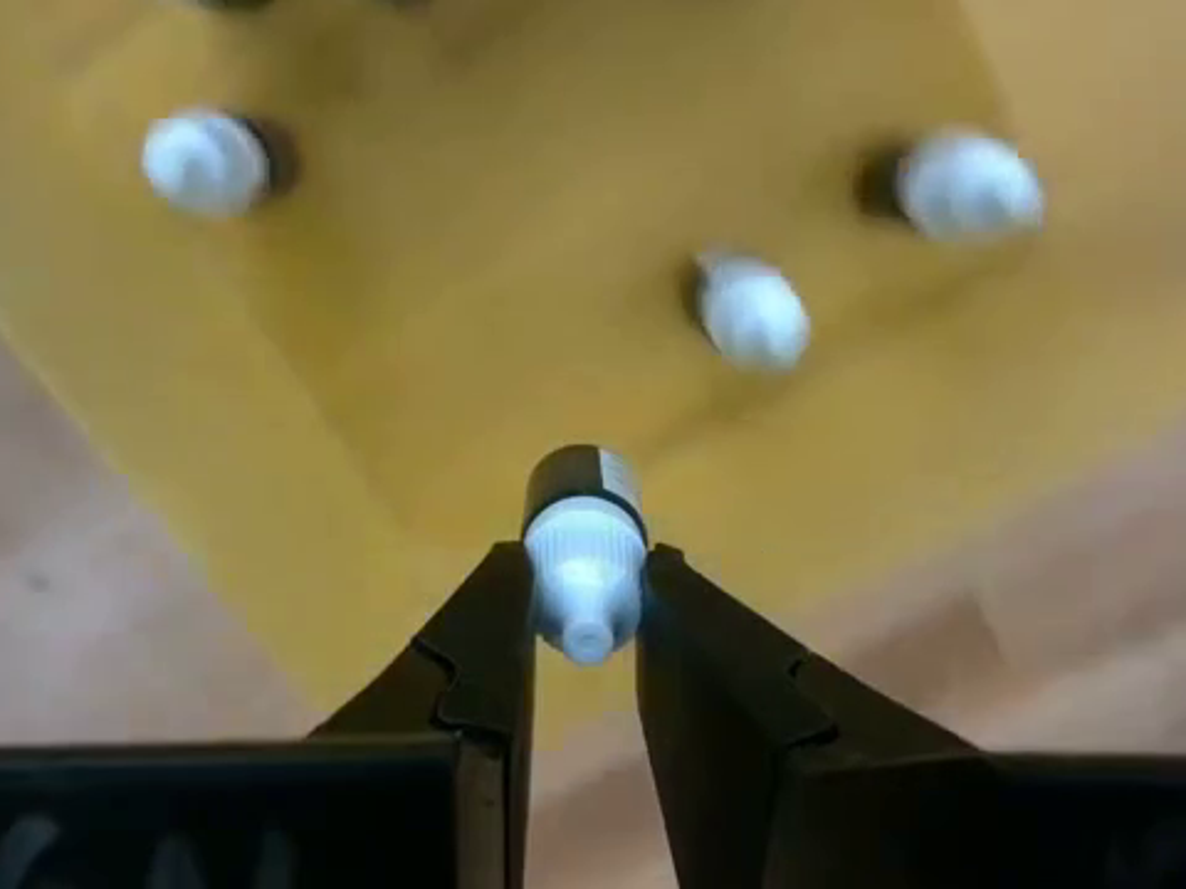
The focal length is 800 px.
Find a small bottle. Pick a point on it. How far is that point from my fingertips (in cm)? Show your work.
Where the fingertips would meet: pixel (604, 591), depth: about 11.0 cm
Small bottle: pixel (203, 159), depth: about 13.4 cm
Ahead = object depth - fingertip depth = 13.4 - 11.0 = 2.4 cm
Right of the fingertips: about -6.5 cm
Down from the fingertips: about -6.8 cm
Distance = sqrt(ahead^2 + right^2 + down^2) = sqrt(2.4^2 + (-6.5)^2 + (-6.8)^2) = 9.7 cm
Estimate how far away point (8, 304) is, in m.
0.186
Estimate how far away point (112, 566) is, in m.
0.210
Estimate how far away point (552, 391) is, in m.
0.194
